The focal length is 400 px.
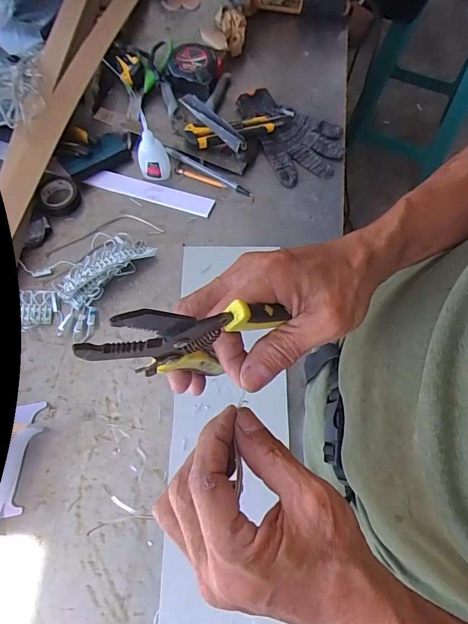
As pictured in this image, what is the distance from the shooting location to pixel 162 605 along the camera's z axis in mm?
411

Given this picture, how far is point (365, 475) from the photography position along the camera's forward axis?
28.2 cm

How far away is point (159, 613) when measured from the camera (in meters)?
0.41

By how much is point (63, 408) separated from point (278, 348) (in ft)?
1.18

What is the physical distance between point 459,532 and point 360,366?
0.12 m

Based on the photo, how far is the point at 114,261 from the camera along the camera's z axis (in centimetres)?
52.7

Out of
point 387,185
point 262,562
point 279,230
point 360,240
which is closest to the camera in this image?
point 262,562

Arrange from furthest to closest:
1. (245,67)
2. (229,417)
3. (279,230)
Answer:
(245,67) → (279,230) → (229,417)

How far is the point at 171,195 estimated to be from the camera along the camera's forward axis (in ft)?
1.96

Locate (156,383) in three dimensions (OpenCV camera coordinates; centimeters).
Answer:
(-9.6, 8.9, 49.8)

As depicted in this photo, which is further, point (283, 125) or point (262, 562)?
point (283, 125)

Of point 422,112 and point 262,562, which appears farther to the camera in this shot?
point 422,112

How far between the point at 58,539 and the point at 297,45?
0.85 metres

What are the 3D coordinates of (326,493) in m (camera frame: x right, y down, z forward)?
(0.047, 0.094, 0.205)

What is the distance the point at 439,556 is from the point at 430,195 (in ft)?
0.80

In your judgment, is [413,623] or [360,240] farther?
[360,240]

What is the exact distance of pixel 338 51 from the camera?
29.01 inches

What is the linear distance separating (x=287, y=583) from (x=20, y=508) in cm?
38.5

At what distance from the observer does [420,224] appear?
28.3 centimetres

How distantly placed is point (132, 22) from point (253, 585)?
0.89 metres

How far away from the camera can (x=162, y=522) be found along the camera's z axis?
0.741ft

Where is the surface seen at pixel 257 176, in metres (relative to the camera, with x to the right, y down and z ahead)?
(0.037, -0.210, 0.617)

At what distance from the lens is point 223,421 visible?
0.750ft
